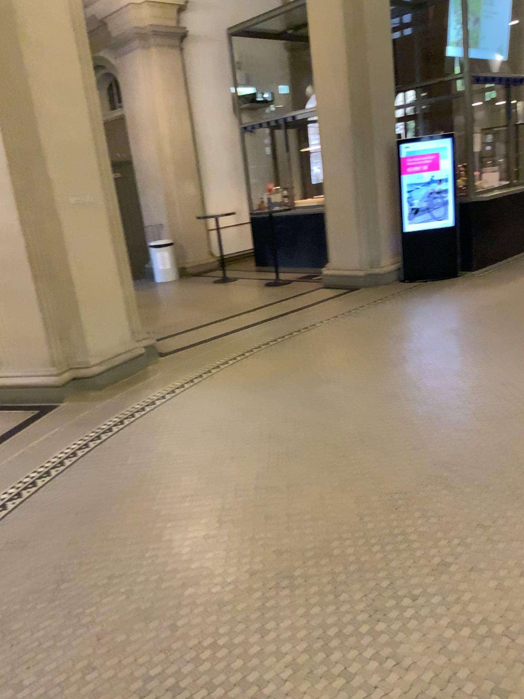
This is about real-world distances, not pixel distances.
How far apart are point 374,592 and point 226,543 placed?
28.2 inches

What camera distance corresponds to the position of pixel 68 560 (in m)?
2.66

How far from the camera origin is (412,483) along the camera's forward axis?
292cm

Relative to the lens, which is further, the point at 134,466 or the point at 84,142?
the point at 84,142

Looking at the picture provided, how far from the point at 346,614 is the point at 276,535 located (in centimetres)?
59

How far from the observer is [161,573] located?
2473 mm

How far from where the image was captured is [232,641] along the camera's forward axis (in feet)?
6.77

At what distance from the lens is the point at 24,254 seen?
15.2 feet

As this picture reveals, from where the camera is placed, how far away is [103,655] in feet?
6.83

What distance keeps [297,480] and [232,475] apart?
0.38 m

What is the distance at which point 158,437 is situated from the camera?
12.7 feet

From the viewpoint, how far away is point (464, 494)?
2758 millimetres

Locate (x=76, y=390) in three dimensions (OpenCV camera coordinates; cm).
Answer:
(-155, 41, 491)

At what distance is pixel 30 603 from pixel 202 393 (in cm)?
230

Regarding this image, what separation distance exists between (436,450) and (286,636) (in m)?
1.52

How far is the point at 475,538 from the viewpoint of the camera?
2436 millimetres

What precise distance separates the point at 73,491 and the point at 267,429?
48.7 inches

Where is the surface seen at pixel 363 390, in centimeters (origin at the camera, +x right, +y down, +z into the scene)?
(74, 35, 420)

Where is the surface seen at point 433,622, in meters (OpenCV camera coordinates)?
(0.60, 0.98, 2.03)
